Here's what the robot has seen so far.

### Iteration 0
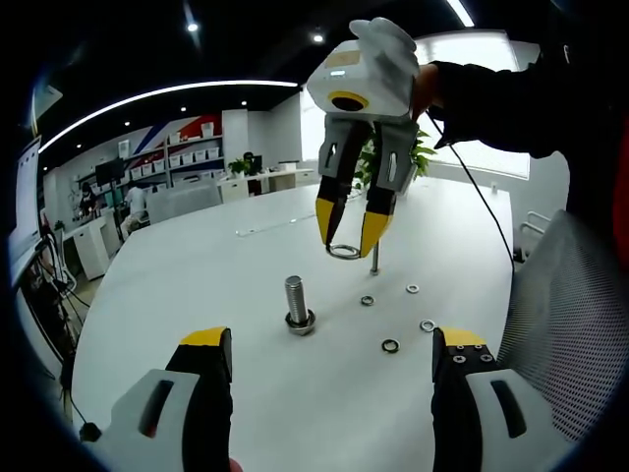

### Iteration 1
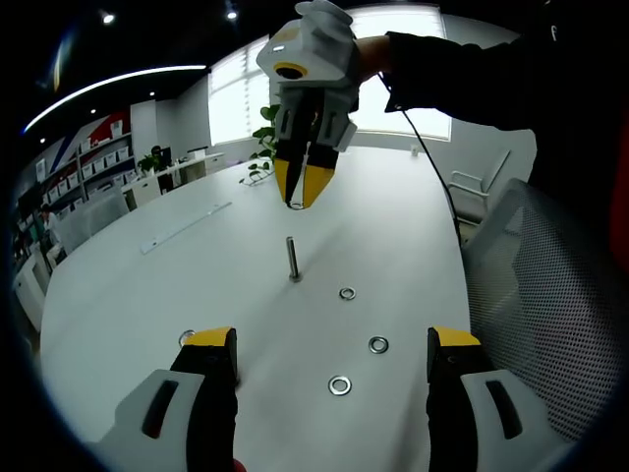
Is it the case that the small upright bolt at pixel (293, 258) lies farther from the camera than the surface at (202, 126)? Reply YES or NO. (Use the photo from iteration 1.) NO
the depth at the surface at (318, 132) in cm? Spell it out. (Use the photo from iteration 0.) three hundred ninety-five centimetres

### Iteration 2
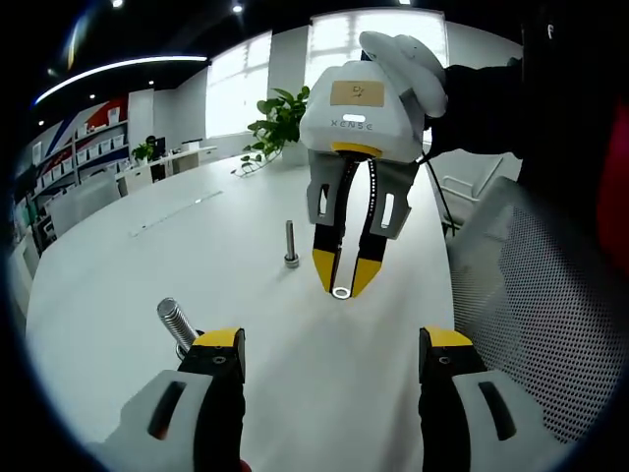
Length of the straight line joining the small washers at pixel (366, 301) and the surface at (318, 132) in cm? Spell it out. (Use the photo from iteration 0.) four hundred thirty-seven centimetres

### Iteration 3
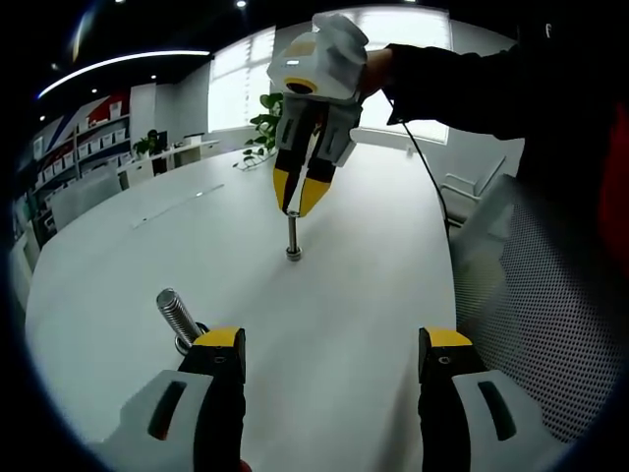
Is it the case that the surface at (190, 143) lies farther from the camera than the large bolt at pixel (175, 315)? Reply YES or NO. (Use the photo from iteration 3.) YES
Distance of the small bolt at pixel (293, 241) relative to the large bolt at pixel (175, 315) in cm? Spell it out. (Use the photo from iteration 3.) sixteen centimetres
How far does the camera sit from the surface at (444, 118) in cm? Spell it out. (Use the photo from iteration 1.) one hundred sixty-eight centimetres
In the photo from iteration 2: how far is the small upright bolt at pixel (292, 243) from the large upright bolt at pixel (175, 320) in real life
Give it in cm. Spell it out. sixteen centimetres
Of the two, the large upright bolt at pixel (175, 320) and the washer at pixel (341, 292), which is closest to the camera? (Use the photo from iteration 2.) the large upright bolt
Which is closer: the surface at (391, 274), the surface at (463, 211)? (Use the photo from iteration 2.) the surface at (391, 274)
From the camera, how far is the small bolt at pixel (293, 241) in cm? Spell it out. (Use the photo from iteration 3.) twenty-five centimetres
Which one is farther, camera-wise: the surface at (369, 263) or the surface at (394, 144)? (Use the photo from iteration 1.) the surface at (394, 144)
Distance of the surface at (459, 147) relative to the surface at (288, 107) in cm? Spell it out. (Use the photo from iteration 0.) four hundred thirty-two centimetres
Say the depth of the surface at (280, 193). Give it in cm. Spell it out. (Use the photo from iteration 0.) one hundred sixteen centimetres
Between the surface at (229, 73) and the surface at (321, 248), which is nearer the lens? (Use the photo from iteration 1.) the surface at (321, 248)
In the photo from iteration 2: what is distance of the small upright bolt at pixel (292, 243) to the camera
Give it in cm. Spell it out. twenty-five centimetres
